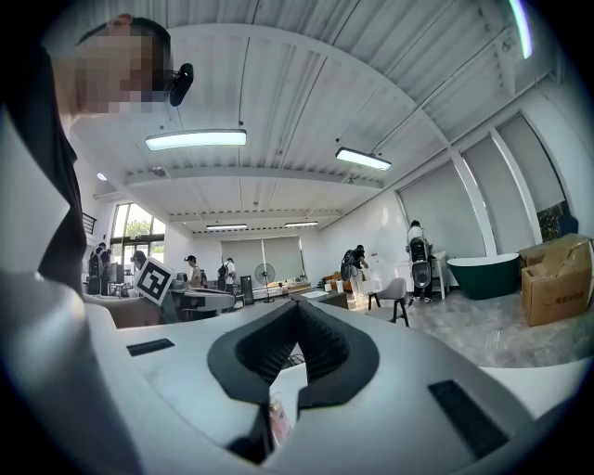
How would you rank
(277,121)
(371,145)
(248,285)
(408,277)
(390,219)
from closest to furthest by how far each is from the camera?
(277,121) < (371,145) < (408,277) < (390,219) < (248,285)

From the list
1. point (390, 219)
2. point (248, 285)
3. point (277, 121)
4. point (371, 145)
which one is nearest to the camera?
point (277, 121)

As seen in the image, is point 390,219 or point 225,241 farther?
point 225,241

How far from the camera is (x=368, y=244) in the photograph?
400.0cm

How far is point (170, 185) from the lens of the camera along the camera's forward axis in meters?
2.125

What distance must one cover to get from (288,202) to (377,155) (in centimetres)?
251.1

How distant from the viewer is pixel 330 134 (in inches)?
72.66

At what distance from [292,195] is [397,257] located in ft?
10.355

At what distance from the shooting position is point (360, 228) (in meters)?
4.320

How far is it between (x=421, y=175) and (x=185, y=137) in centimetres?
433.4

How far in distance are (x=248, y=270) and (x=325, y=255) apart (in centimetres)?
302.3

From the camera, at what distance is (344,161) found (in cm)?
249.7

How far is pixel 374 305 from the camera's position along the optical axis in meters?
2.711

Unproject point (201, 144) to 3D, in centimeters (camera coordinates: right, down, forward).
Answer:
(-108.7, -101.5, 125.9)

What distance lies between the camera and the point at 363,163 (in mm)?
2069

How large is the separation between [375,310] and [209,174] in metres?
3.152

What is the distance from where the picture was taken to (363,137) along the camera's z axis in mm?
1914

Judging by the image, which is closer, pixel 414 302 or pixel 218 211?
pixel 414 302

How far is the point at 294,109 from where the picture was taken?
1386 millimetres

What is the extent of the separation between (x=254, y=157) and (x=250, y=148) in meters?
0.195

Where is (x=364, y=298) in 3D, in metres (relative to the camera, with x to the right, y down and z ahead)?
(1.815, 1.766, 3.393)

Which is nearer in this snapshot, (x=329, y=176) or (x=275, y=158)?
(x=275, y=158)

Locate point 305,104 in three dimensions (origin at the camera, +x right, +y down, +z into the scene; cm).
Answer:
(10.3, -154.9, 133.3)
